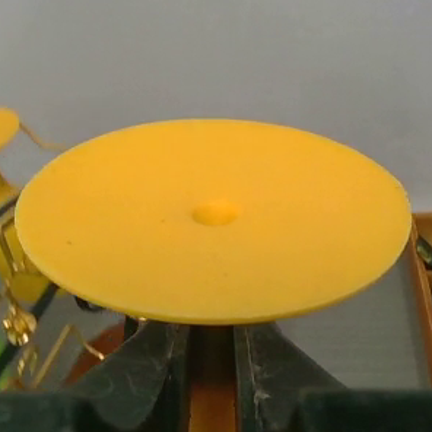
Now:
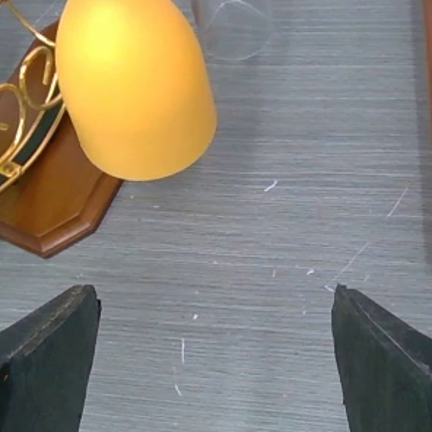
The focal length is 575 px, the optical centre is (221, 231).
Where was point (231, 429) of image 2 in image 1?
out of view
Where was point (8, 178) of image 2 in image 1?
out of view
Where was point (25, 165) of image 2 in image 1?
out of view
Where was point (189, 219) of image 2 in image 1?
out of view
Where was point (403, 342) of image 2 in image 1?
on the gripper
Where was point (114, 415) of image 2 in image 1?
out of view
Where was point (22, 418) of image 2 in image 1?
on the gripper
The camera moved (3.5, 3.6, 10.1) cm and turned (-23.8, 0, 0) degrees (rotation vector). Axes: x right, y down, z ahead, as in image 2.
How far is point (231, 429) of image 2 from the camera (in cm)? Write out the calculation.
Match in image 1: out of view, so can't triangulate
Depth ≈ 37.3 cm
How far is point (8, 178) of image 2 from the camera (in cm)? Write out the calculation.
Match in image 1: out of view, so can't triangulate
Depth ≈ 42.3 cm
